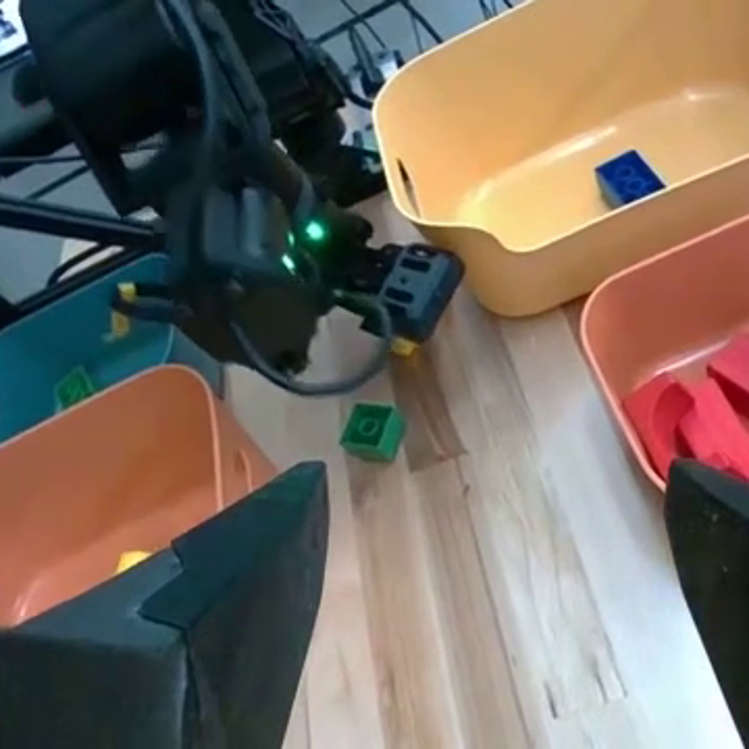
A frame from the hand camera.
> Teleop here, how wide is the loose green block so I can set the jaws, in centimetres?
3.9 cm
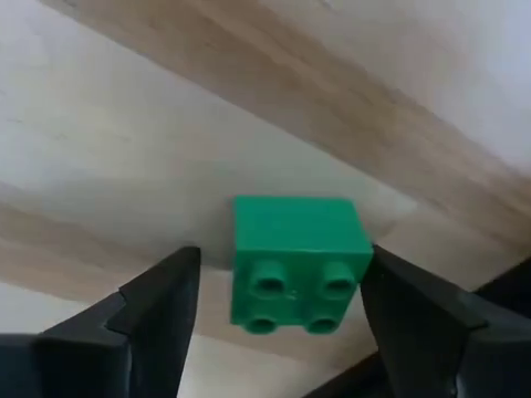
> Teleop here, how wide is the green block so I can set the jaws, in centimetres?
3.2 cm
